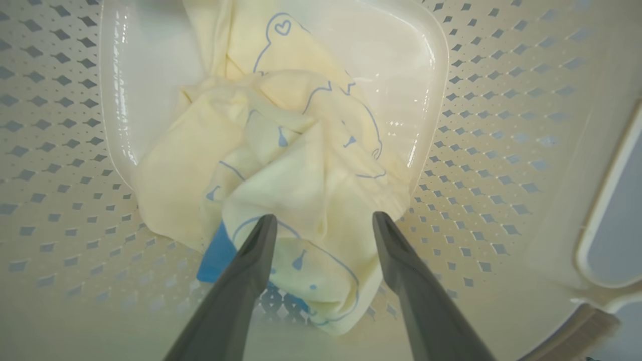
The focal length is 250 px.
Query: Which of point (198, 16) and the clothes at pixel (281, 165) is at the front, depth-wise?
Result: the clothes at pixel (281, 165)
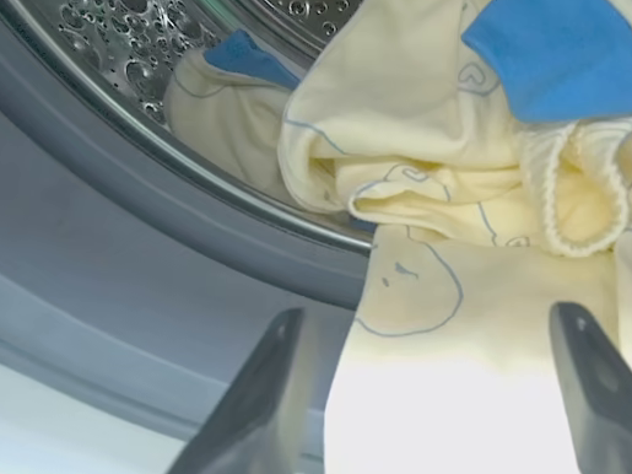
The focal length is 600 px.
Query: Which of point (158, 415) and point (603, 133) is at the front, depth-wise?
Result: point (158, 415)
